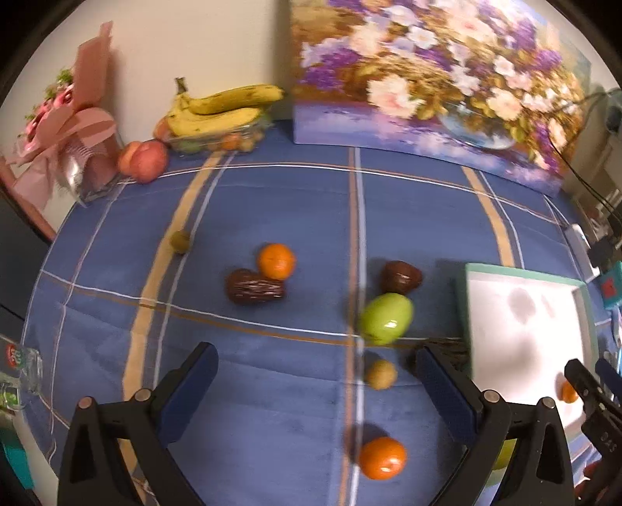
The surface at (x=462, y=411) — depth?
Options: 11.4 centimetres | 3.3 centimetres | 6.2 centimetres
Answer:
6.2 centimetres
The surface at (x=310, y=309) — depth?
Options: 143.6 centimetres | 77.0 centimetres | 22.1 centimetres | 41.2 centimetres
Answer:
22.1 centimetres
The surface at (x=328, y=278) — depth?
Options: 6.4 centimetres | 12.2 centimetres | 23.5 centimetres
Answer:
23.5 centimetres
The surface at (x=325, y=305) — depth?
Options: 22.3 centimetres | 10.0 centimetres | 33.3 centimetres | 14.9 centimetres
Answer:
22.3 centimetres
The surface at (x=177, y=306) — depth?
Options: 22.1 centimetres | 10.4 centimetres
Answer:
22.1 centimetres
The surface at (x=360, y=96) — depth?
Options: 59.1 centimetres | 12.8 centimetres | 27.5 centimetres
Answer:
27.5 centimetres
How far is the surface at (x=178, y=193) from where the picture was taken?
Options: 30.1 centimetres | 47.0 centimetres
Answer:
30.1 centimetres
